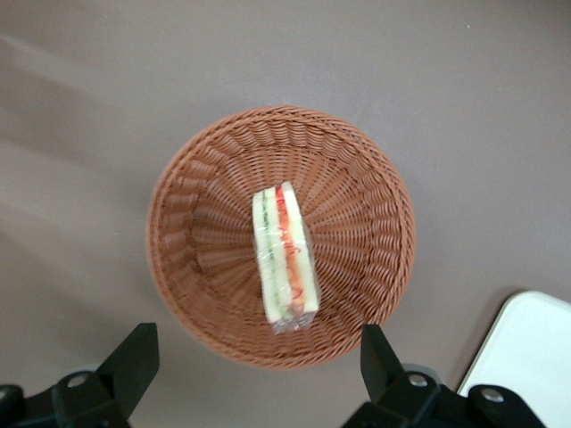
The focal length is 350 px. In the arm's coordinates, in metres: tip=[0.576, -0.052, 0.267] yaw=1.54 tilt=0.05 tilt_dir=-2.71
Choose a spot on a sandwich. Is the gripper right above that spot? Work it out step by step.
Sandwich: at (283, 263)
Going straight down, the gripper lands at: (278, 250)
Offset right in the picture ≈ 0.004 m
Offset up in the picture ≈ -0.011 m
Picture right, in the arm's axes = (cos(yaw), sin(yaw)) = (cos(1.54), sin(1.54)) = (0.031, 1.000)
Picture up, in the arm's axes = (-sin(yaw), cos(yaw)) = (-1.000, 0.031)
Move = offset right × picture right + offset up × picture up = 0.004 × (0.031, 1.000) + (-0.011) × (-1.000, 0.031) = (0.011, 0.004) m
New position = tip + move = (0.576, -0.052) + (0.011, 0.004) = (0.587, -0.048) m
Distance to move = √(0.011² + 0.004²) = 0.012 m
Lined up (within 0.02 m)? 0.012 < 0.02, so yes
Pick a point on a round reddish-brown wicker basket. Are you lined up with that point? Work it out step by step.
Round reddish-brown wicker basket: at (186, 195)
Going straight down, the gripper lands at: (278, 250)
Offset right in the picture ≈ -0.107 m
Offset up in the picture ≈ 0.051 m
Picture right, in the arm's axes = (cos(yaw), sin(yaw)) = (cos(1.54), sin(1.54)) = (0.031, 1.000)
Picture up, in the arm's axes = (-sin(yaw), cos(yaw)) = (-1.000, 0.031)
Move = offset right × picture right + offset up × picture up = -0.107 × (0.031, 1.000) + 0.051 × (-1.000, 0.031) = (-0.054, -0.105) m
New position = tip + move = (0.576, -0.052) + (-0.054, -0.105) = (0.522, -0.157) m
Distance to move = √((-0.054)² + (-0.105)²) = 0.118 m
Lined up (within 0.02 m)? 0.118 ≥ 0.02, so no
